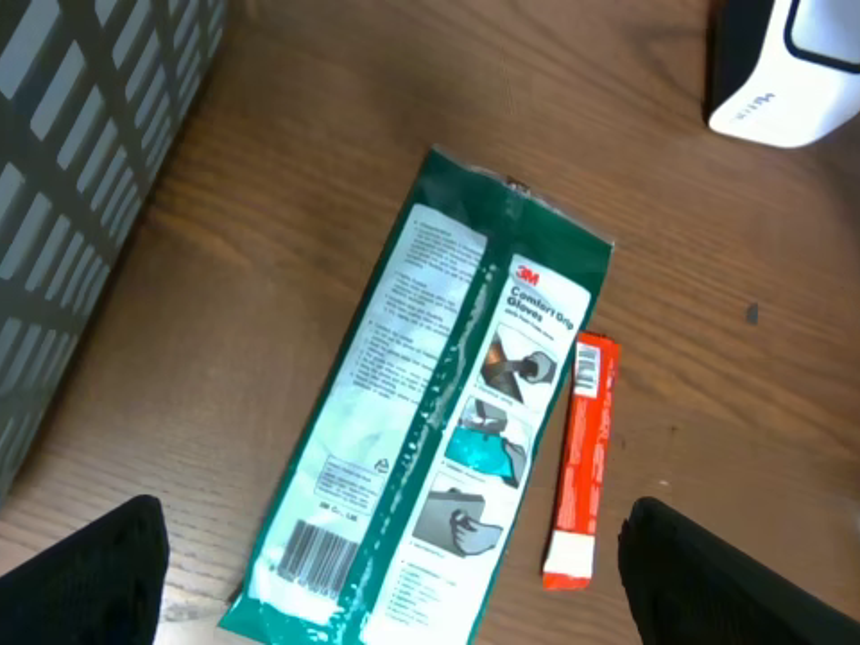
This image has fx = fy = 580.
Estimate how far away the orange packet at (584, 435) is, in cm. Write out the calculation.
True size ≈ 15.6 cm
Edges: (565, 589), (597, 336)
Apparent size = √((597 − 565)² + (589 − 336)²) = 255 px
Depth = focal length × true size ÷ apparent size = 580 × 15.6 ÷ 255 = 35.5 cm
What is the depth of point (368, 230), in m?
0.358
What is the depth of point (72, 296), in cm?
23.3
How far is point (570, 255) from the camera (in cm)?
37.9
